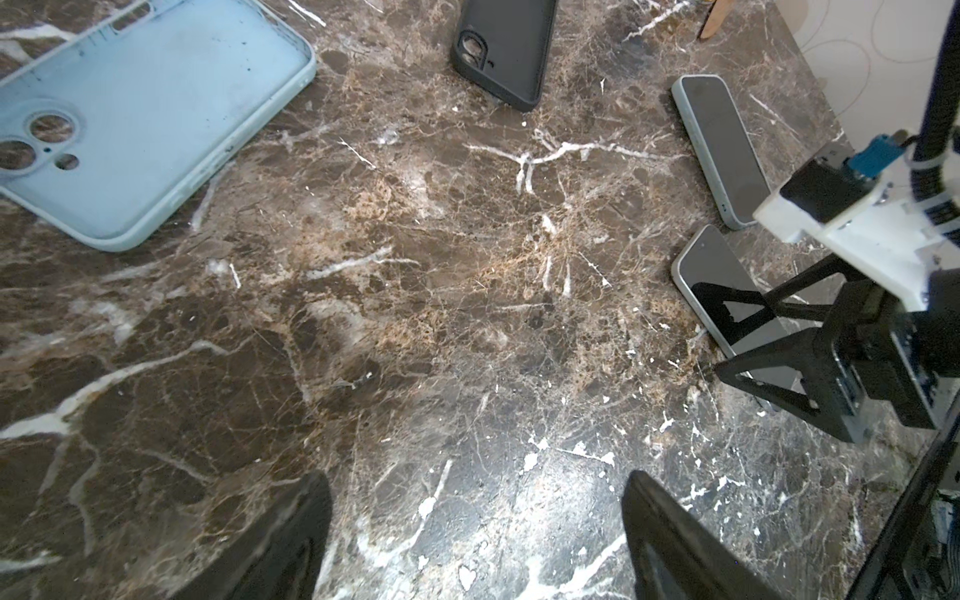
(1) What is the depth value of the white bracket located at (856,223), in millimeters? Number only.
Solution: 183
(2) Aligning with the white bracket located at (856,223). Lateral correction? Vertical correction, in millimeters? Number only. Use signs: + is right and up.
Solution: [210, 41]
